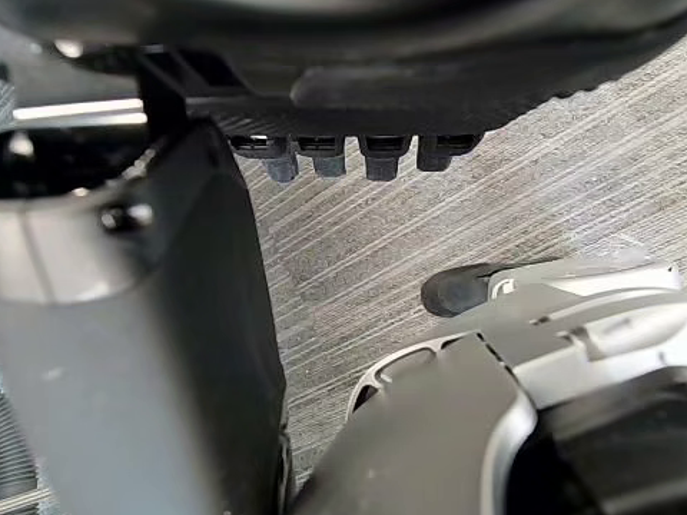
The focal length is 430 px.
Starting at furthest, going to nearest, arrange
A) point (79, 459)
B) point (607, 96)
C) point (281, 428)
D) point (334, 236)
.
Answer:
point (334, 236) > point (607, 96) > point (281, 428) > point (79, 459)

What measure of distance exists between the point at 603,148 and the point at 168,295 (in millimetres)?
604

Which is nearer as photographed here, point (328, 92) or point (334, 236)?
point (328, 92)

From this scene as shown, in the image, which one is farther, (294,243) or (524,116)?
(294,243)

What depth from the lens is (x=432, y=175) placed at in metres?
0.611

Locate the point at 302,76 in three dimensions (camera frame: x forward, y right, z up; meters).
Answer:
(0.059, -0.006, 0.025)

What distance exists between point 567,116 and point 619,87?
0.063 metres

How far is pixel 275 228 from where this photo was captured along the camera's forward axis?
2.354 ft

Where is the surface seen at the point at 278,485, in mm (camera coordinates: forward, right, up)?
(71, -11, -37)

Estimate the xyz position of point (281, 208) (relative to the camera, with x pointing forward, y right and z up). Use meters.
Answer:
(0.712, -0.103, 0.081)

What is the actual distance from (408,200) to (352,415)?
56.1 cm

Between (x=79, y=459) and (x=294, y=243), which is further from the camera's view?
(x=294, y=243)

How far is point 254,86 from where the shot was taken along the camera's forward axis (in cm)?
6.5

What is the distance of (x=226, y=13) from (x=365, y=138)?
65 millimetres

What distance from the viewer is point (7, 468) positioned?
421 millimetres

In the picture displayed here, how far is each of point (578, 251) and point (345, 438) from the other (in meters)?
0.552

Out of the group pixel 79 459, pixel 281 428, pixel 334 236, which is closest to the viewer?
pixel 79 459

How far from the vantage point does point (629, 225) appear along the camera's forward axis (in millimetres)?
518

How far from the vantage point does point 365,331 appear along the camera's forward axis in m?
0.656

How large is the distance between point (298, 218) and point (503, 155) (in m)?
0.322

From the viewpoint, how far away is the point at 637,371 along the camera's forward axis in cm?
7.4

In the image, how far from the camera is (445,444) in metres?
0.062

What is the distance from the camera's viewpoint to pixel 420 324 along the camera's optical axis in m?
0.622
